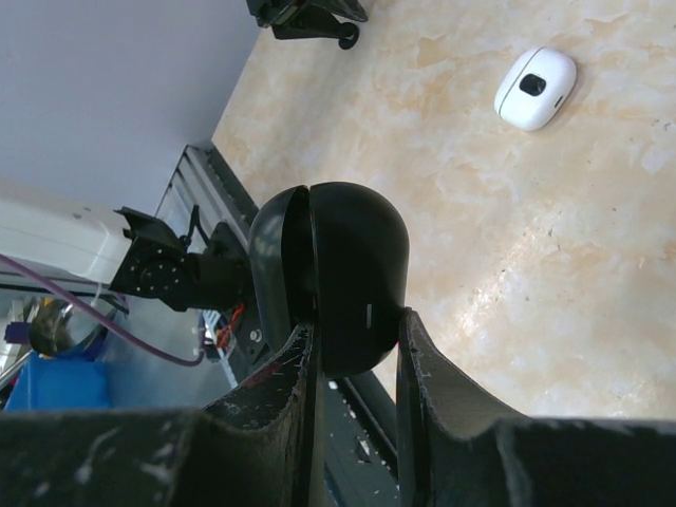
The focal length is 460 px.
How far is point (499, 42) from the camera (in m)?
0.352
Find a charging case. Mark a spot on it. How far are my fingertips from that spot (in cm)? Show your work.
Where the fingertips would meet: pixel (366, 319), depth ≈ 14.9 cm
Charging case: pixel (538, 83), depth ≈ 29.7 cm
Forward = object depth − fingertip depth = 29.7 − 14.9 = 14.8 cm
Right of the fingertips ≈ 10.8 cm
Down from the fingertips ≈ -13.3 cm
Distance = √(forward² + right² + down²) = √(14.8² + 10.8² + (-13.3)²) = 22.6 cm
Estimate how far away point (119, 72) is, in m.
0.620
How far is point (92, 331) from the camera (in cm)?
79.9
